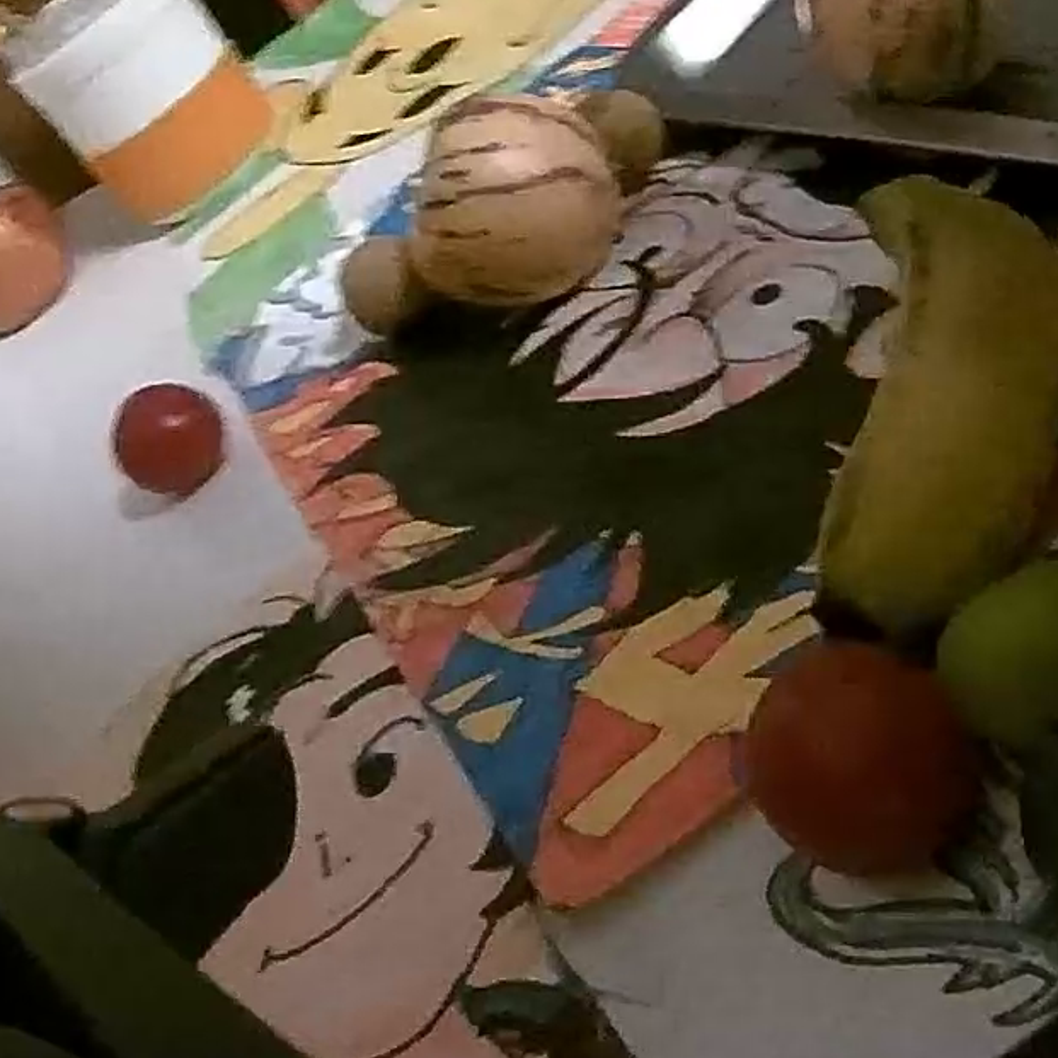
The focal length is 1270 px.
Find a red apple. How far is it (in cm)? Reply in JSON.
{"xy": [866, 759], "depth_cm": 15.3}
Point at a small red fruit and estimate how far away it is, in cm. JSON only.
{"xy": [167, 440], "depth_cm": 32.2}
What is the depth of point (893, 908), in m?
0.15
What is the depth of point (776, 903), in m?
0.16
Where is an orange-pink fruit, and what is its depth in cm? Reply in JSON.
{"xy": [0, 261], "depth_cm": 49.2}
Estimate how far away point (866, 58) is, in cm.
26.9
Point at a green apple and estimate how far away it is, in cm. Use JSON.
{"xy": [1036, 653], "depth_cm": 15.3}
